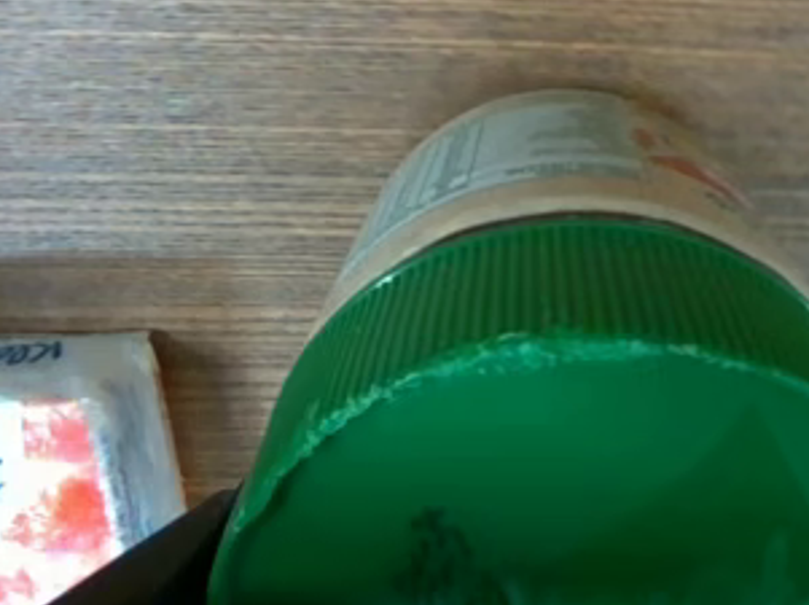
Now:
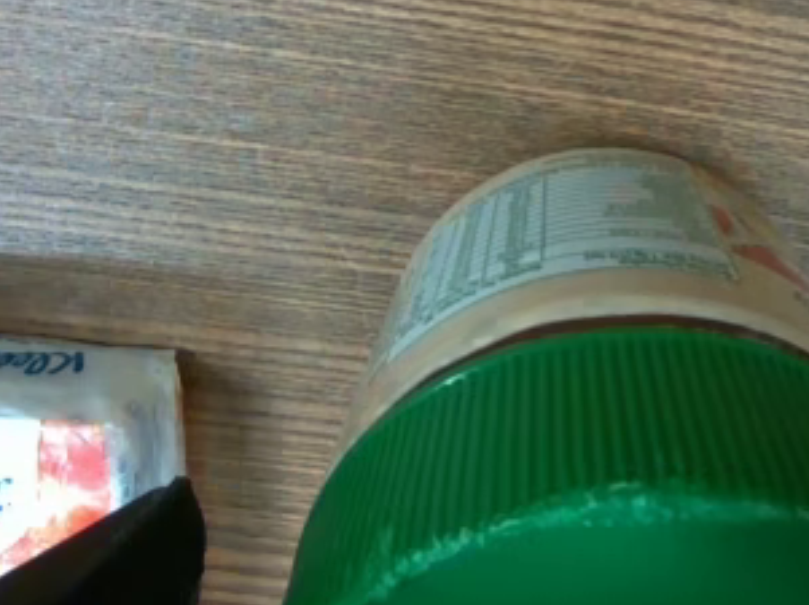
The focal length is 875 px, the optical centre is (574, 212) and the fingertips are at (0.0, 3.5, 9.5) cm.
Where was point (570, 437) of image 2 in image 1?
[472, 308]
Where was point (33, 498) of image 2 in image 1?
[24, 475]
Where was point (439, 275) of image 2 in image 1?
[382, 212]
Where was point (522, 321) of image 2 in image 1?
[445, 228]
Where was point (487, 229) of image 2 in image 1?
[427, 168]
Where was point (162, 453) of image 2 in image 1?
[145, 428]
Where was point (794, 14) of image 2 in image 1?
out of view
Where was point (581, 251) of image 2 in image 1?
[504, 169]
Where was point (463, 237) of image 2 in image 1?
[406, 179]
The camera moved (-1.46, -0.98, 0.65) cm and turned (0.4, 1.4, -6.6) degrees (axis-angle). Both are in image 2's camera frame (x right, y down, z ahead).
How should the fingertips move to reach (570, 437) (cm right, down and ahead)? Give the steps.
In image 1: (472, 308)
Lens distortion: small
Without the rotation = (472, 308) rotated by (-0.4, -1.4, 6.6) degrees = (439, 301)
Disparity in y = 301 - 437 = -136 px
Pixels from centre = 301 - 212 = 89 px
Depth = (focal length * move down - pixels from centre * move ahead) / disparity = (875 * (-0.98) - 89 * 0.65) / (-136) = (-857.5 - 57.85) / (-136) = -915.35 / (-136) = 6.7 cm
Right of the camera = (x - centre x) * depth / focal length = (570 - 574) * 6.7 / 875 = 0.0 cm
Down from the camera = (y - centre y) * depth / focal length = (437 - 212) * 6.7 / 875 = 1.7 cm
From the fingertips = (right, down, depth) - fingertips = (0.0, 1.7, 6.7) - (0.0, 3.5, 9.5) = (0.0, -1.8, -2.8) cm
Is that point where the fingertips would close? no
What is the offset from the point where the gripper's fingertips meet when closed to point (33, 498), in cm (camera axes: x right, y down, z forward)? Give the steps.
In image 1: (24, 475)
Lens distortion: small
Without the rotation = (24, 475) rotated by (-0.4, -1.4, 6.6) degrees = (-35, 419)
Disparity in y = 419 - 498 = -79 px
Pixels from centre = 419 - 212 = 207 px
Depth = (focal length * move down - pixels from centre * move ahead) / disparity = (875 * (-0.98) - 207 * 0.65) / (-79) = (-857.5 - 134.55) / (-79) = -992.05 / (-79) = 12.6 cm
Right of the camera = (x - centre x) * depth / focal length = (33 - 574) * 12.6 / 875 = -7.8 cm
Down from the camera = (y - centre y) * depth / focal length = (498 - 212) * 12.6 / 875 = 4.1 cm
From the fingertips = (right, down, depth) - fingertips = (-7.8, 4.1, 12.6) - (0.0, 3.5, 9.5) = (-7.8, 0.6, 3.1) cm
Is that point where the fingertips would close? no
